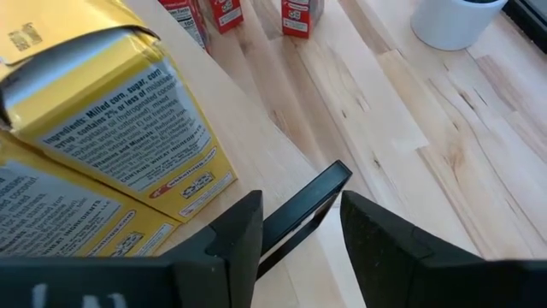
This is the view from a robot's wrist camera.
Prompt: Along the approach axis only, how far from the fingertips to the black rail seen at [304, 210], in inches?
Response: 0.9in.

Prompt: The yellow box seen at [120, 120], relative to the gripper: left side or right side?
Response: Left.

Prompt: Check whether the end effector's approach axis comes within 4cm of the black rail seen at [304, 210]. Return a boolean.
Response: True

